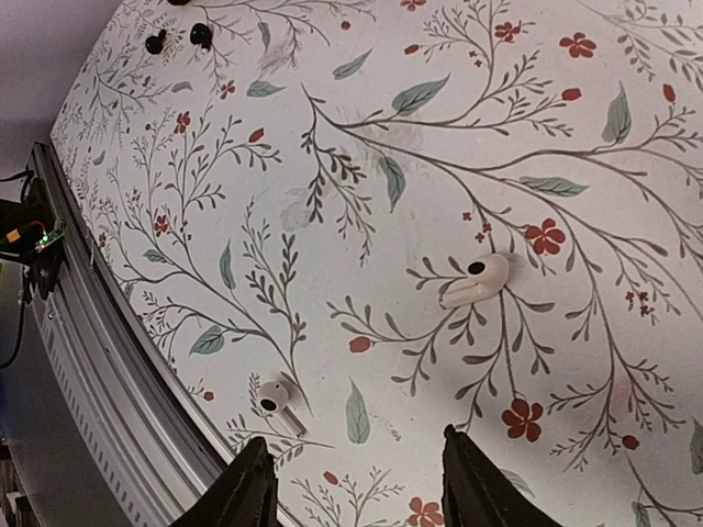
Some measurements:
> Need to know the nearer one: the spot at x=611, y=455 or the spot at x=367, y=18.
The spot at x=611, y=455 is nearer the lens.
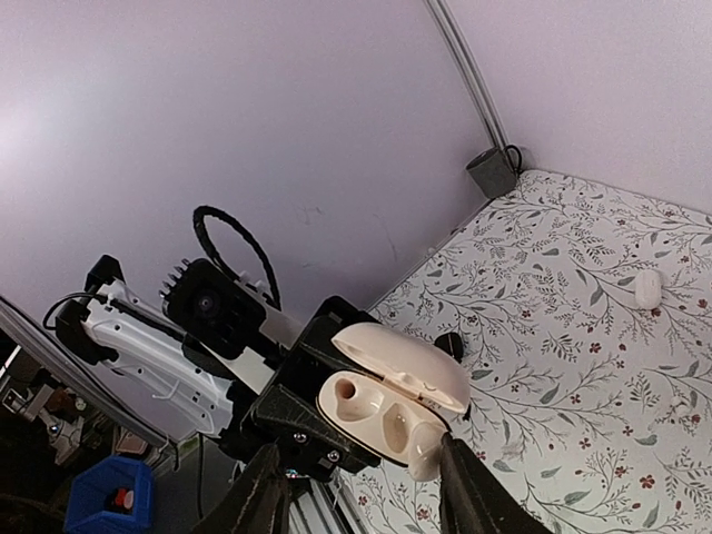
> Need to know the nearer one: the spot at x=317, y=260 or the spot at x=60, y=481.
The spot at x=317, y=260 is nearer the lens.
